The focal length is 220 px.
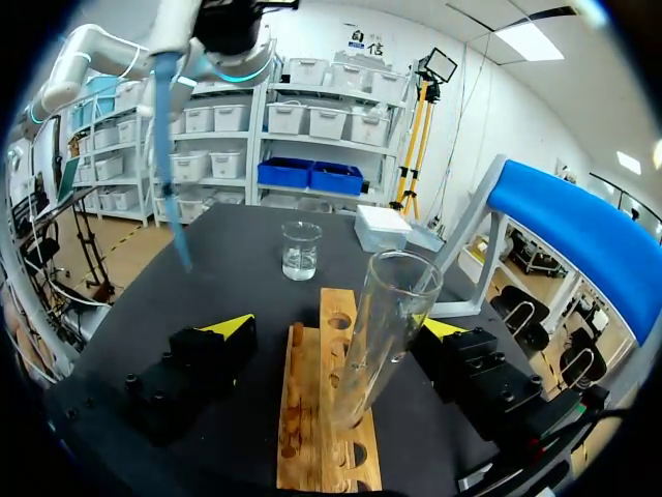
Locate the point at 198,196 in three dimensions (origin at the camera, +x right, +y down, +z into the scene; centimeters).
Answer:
(-132.4, -44.0, 177.3)

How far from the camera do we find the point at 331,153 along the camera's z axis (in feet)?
6.904

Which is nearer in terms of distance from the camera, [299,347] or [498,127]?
[299,347]

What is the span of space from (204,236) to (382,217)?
418 mm

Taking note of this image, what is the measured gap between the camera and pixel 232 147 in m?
1.886

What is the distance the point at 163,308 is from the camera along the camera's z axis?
0.789 ft

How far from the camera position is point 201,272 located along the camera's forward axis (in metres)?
0.331

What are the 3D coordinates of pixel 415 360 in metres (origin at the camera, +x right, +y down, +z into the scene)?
(0.106, 0.157, 0.245)

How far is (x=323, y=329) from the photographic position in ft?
0.583

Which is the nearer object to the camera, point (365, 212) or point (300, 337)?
point (300, 337)

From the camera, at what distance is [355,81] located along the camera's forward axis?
1.364m

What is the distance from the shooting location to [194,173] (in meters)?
1.508

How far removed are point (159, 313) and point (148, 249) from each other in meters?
1.901

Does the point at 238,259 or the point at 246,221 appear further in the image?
the point at 246,221

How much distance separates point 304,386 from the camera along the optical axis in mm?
182

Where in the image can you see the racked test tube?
(386, 310)

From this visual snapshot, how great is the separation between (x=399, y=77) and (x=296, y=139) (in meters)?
0.979

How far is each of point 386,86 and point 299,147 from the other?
1.064m
